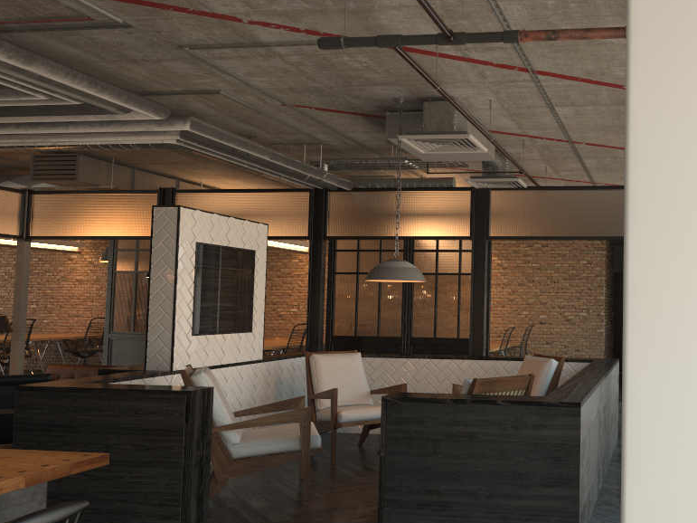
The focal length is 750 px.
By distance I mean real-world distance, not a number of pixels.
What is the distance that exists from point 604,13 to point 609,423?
3.55 meters

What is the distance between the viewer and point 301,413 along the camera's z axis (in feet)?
18.1

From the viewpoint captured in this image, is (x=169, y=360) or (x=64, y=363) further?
(x=64, y=363)

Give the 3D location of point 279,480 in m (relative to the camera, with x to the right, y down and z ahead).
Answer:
(-0.49, 1.68, 6.16)

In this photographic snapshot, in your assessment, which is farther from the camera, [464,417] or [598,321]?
[598,321]

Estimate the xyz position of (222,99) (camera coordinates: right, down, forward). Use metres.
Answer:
(-1.03, -1.39, 7.04)

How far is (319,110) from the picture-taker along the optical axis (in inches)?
281

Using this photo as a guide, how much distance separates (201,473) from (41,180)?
6066 mm

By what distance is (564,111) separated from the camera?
6461mm

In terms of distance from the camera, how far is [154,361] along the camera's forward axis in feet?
21.3

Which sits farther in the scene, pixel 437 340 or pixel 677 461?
pixel 437 340

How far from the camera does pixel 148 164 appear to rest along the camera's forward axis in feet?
34.9

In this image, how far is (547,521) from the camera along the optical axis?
405cm

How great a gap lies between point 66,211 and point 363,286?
3.75 metres

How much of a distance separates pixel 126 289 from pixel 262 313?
455cm

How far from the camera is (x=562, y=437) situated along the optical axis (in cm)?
405

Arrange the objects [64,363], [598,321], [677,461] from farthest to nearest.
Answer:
[64,363]
[598,321]
[677,461]

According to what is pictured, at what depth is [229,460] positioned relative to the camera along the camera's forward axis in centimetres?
550

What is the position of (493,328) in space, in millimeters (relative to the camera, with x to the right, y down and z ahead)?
(2525, 1187, 13248)

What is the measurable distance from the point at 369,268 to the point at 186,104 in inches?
145

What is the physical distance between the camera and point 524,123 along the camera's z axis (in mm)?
7001

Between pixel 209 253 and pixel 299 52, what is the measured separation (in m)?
2.08

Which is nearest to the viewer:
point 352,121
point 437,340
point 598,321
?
point 352,121
